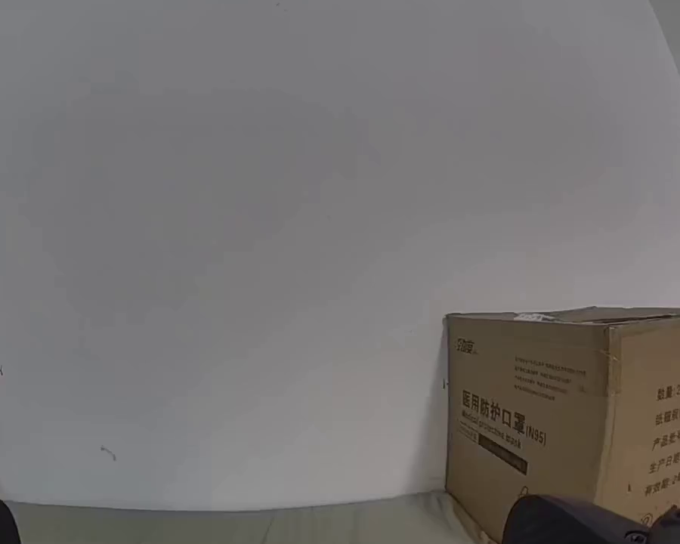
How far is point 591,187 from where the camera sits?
123.9 centimetres

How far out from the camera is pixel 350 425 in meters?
1.062

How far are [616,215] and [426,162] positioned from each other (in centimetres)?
69.9

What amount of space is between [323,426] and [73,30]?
1.372 m

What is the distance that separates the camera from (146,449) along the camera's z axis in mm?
957

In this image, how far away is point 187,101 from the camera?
1.048 meters

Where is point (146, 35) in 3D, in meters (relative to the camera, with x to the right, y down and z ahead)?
(-0.527, -0.703, 1.043)

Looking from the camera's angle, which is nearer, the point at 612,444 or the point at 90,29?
the point at 612,444

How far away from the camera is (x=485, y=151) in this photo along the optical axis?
117.9 cm

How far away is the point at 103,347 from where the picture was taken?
3.147 feet

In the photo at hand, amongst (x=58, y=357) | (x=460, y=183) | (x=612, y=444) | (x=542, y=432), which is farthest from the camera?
(x=460, y=183)

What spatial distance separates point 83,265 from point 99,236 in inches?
3.47

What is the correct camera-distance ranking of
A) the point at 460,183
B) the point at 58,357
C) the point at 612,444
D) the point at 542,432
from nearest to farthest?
the point at 612,444, the point at 542,432, the point at 58,357, the point at 460,183

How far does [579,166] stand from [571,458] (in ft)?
3.160

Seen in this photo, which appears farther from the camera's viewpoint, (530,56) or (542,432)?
(530,56)

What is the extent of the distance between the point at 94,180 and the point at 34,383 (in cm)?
57.5

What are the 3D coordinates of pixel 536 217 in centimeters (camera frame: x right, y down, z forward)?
(58.2, -16.4, 119.6)

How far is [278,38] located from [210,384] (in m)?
0.969

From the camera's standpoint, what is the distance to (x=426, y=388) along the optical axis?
1.107 meters

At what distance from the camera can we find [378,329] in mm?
1093

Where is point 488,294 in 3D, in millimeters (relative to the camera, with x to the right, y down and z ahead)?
(414, 57, 1157)

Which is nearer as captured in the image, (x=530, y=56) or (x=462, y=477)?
(x=462, y=477)

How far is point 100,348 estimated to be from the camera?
3.141 feet
